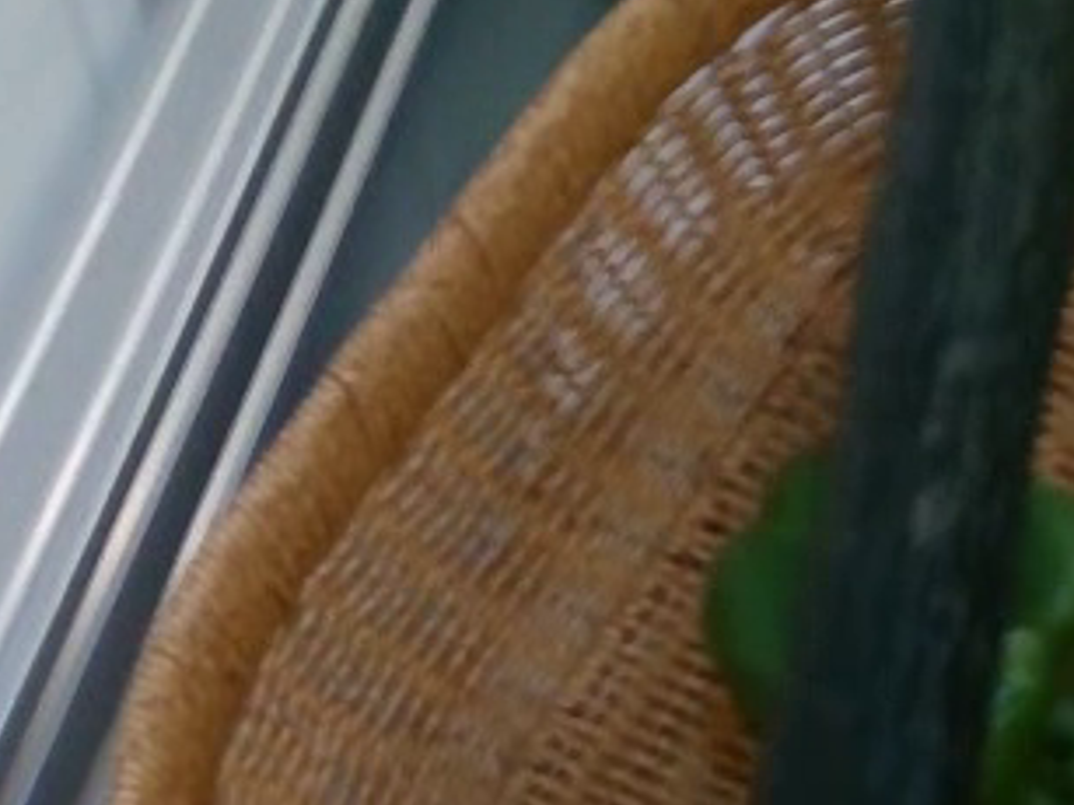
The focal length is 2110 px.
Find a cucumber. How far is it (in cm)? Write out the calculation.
Location: (886, 778)
Opposite edges: (817, 556), (1009, 593)
Span in pixels = √((1009 − 817)² + (593 − 556)²) = 196 px
Actual span ≈ 3.1 cm
Distance from the camera = focal length × actual span / span in pixels = 2110 × 3.1 / 196 = 33.4 cm
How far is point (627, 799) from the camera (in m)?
0.439
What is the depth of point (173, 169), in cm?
62.8
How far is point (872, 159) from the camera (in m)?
0.476
